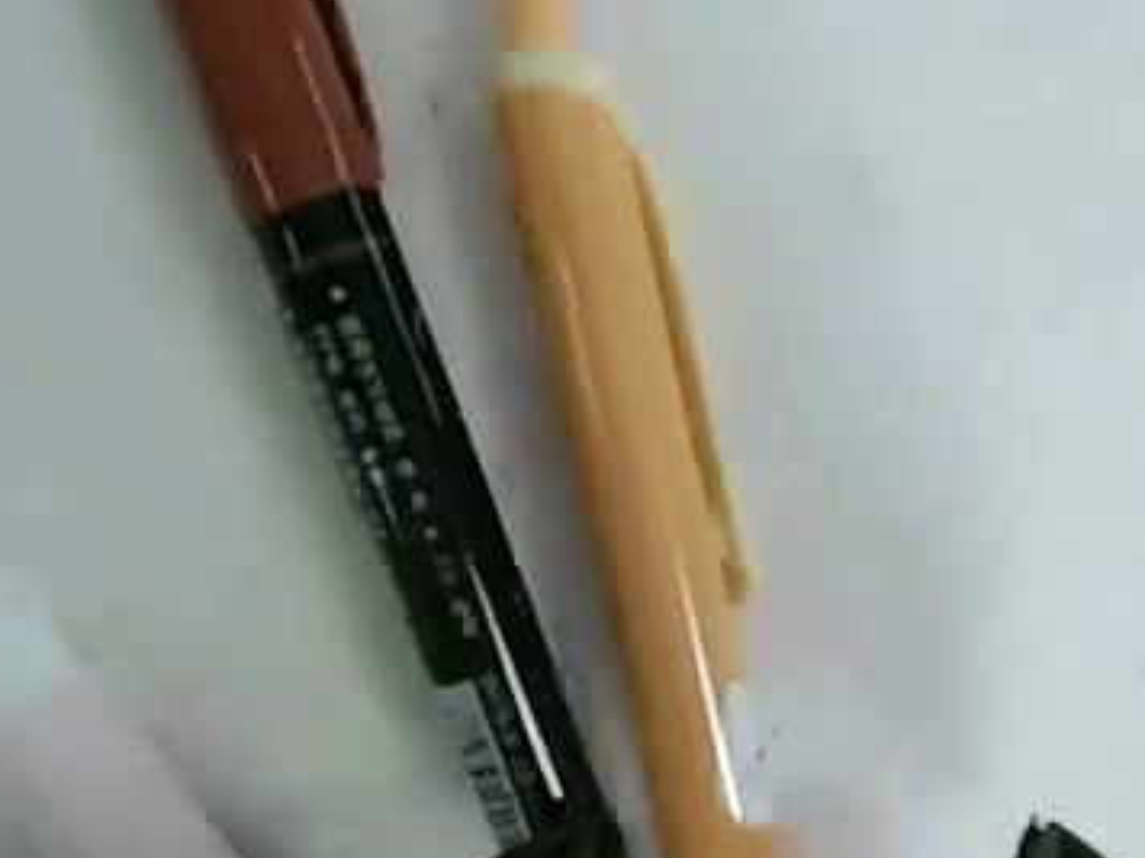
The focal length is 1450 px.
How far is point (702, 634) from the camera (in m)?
0.14
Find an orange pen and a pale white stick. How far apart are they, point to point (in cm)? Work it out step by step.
Orange pen: at (641, 551), depth ≈ 13.5 cm
Pale white stick: at (59, 747), depth ≈ 13.8 cm
Gap in the image plane ≈ 5.8 cm
Depth gap = 13.8 − 13.5 = 0.3 cm
Distance = √(gap in the image plane² + depth gap²) = √(5.8² + 0.3²) = 5.8 cm
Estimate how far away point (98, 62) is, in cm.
13.5
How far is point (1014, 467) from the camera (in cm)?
14.8
